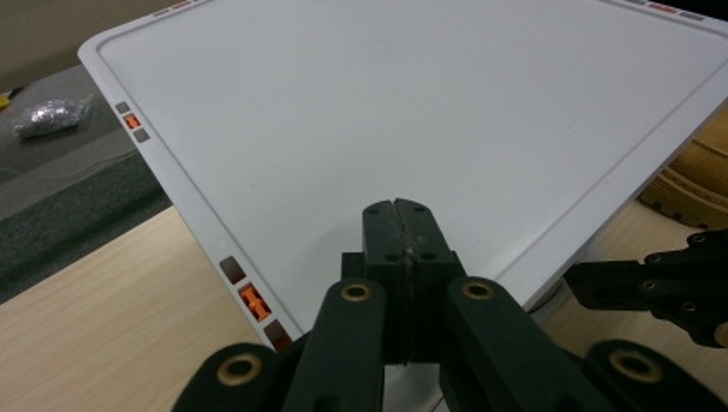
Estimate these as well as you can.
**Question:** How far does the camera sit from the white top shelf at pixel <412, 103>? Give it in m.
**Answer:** 0.159 m

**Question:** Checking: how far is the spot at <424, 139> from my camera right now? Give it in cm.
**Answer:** 13.8 cm

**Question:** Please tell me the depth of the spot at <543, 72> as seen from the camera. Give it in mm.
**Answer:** 164 mm

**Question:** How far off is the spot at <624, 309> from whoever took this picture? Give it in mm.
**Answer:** 210 mm

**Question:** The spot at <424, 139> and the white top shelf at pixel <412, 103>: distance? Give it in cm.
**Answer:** 2.9 cm

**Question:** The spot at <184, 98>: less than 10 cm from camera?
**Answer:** no

